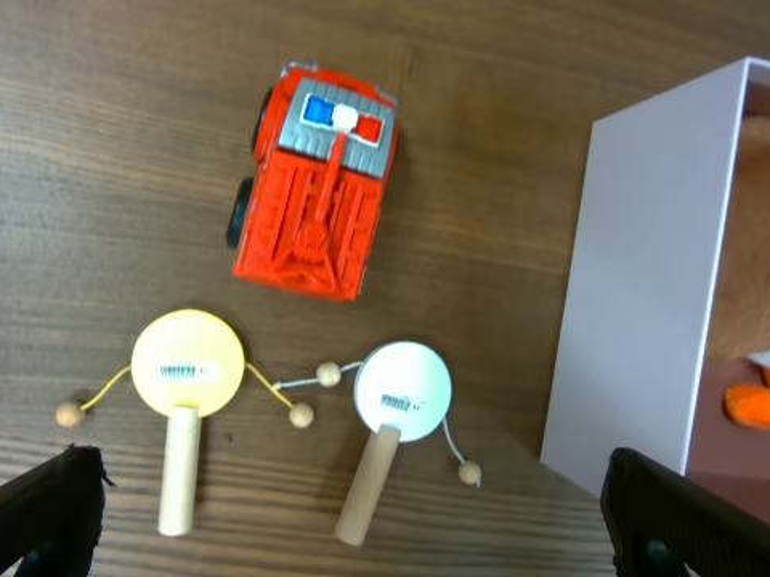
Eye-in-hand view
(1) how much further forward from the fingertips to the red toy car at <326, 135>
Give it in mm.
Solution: 123 millimetres
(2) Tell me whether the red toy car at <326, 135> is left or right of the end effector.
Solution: left
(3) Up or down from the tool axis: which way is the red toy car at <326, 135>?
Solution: up
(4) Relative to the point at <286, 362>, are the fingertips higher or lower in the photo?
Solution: lower
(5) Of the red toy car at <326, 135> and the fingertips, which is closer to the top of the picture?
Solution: the red toy car at <326, 135>
